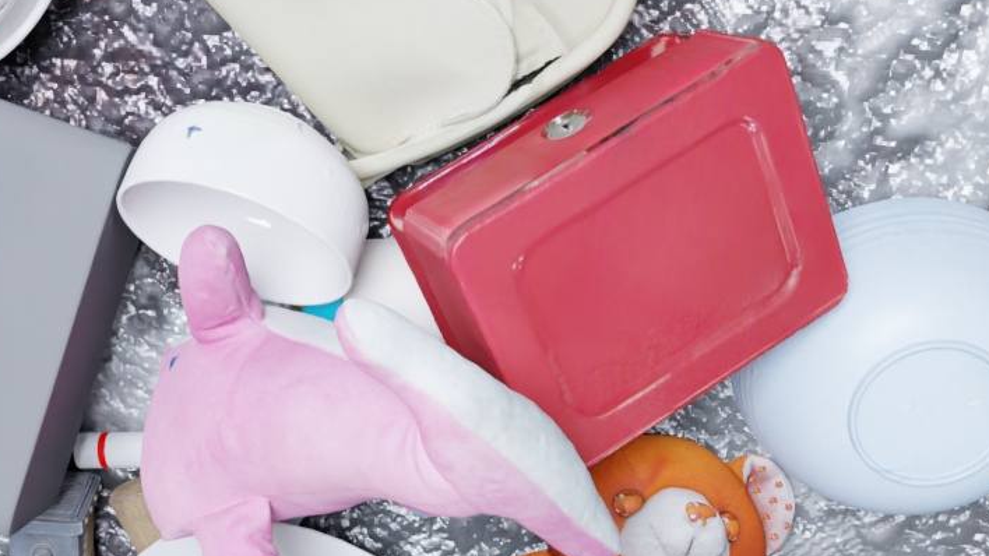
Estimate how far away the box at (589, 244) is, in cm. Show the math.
Edge pixels: (444, 340), (803, 117)
Physical size ≈ 17.5 cm
Size in the image = √((803 − 444)² + (340 − 117)²) = 423 px
Focal length ≈ 1280 px
Distance from the camera = focal length × physical size / size in the image = 1280 × 17.5 / 423 = 53.0 cm
